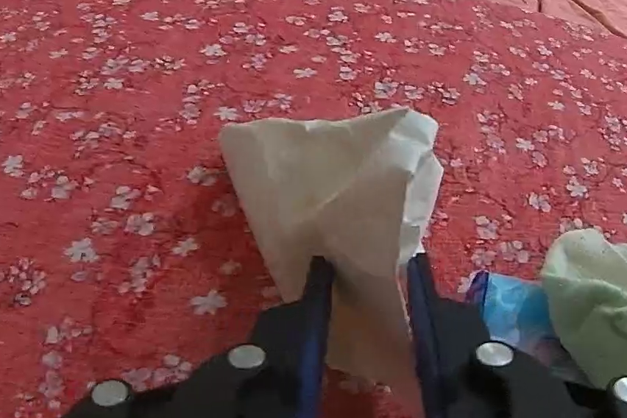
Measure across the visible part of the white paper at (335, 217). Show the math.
Actual size ≈ 7.5 cm
Opposite edges: (328, 120), (348, 372)
Apparent size = √((348 - 328)² + (372 - 120)²) = 253 px
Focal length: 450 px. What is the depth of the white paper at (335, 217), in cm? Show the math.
Depth = focal length · actual size / apparent size = 450 · 7.5 / 253 = 13.3 cm
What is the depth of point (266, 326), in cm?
8.7
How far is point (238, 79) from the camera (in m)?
0.217
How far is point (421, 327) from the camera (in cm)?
9.0
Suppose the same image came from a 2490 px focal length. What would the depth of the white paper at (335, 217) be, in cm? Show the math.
Depth = focal length · actual size / apparent size = 2490 · 7.5 / 253 = 73.8 cm
